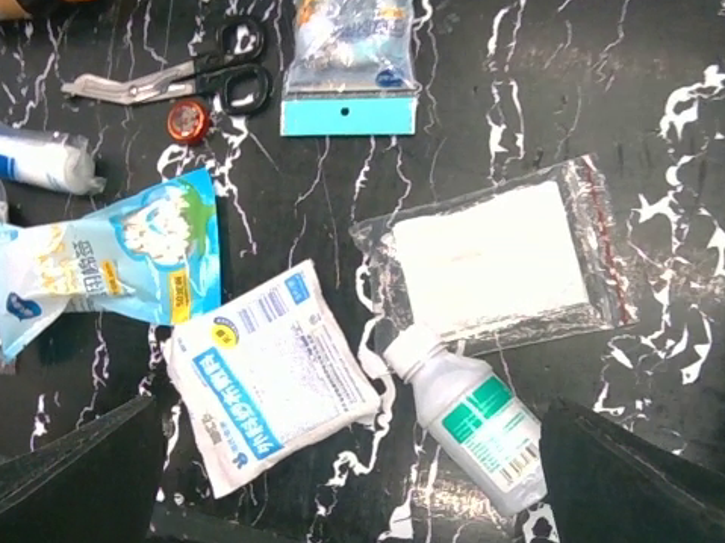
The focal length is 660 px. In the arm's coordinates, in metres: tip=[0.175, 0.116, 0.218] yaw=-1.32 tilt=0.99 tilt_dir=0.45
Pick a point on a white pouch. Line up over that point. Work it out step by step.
White pouch: pixel (274, 387)
Going straight down, the gripper lands at: (453, 390)
Gap right in the image: about -0.102 m
Gap up in the image: about 0.001 m
Image right, in the arm's axes = (cos(yaw), sin(yaw)) = (cos(-1.32), sin(-1.32)) = (0.248, -0.969)
Image up, in the arm's axes = (-sin(yaw), cos(yaw)) = (0.969, 0.248)
Move = gap right * image right + gap up * image up = -0.102 * (0.248, -0.969) + 0.001 * (0.969, 0.248) = (-0.024, 0.099) m
Goal = tip + move = (0.175, 0.116) + (-0.024, 0.099) = (0.151, 0.215) m
Length of the move = sqrt((-0.024)^2 + 0.099^2) = 0.102 m
Lined up before moving (within 0.02 m)? 0.102 >= 0.02, so no
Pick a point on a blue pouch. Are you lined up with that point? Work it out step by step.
Blue pouch: pixel (123, 262)
Going straight down, the gripper lands at: (453, 390)
Gap right in the image: about -0.194 m
Gap up in the image: about 0.076 m
Image right, in the arm's axes = (cos(yaw), sin(yaw)) = (cos(-1.32), sin(-1.32)) = (0.248, -0.969)
Image up, in the arm's axes = (-sin(yaw), cos(yaw)) = (0.969, 0.248)
Move = gap right * image right + gap up * image up = -0.194 * (0.248, -0.969) + 0.076 * (0.969, 0.248) = (0.026, 0.207) m
Goal = tip + move = (0.175, 0.116) + (0.026, 0.207) = (0.201, 0.323) m
Length of the move = sqrt(0.026^2 + 0.207^2) = 0.209 m
Lined up (within 0.02 m)? 0.209 >= 0.02, so no
